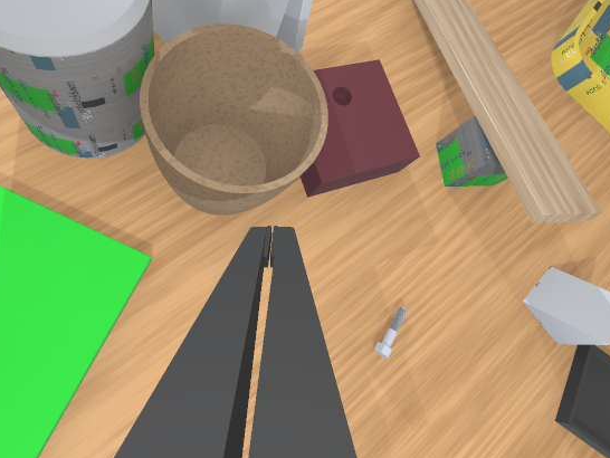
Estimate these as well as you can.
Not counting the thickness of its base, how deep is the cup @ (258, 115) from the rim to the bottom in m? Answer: 0.08
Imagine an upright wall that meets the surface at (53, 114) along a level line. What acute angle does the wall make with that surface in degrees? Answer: 0
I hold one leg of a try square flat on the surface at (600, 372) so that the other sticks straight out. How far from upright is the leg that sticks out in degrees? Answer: 0
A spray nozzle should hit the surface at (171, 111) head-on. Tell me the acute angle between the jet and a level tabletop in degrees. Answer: 9
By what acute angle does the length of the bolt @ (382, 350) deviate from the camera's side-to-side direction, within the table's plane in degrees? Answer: 57
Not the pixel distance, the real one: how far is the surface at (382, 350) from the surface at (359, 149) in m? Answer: 0.12
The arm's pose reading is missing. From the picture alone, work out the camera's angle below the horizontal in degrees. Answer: 69
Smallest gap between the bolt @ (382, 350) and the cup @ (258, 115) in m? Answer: 0.11
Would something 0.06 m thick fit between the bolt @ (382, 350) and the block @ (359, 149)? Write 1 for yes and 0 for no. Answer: 1
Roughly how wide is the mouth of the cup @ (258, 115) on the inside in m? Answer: 0.08
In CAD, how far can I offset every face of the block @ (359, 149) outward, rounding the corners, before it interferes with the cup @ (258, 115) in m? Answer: 0.01
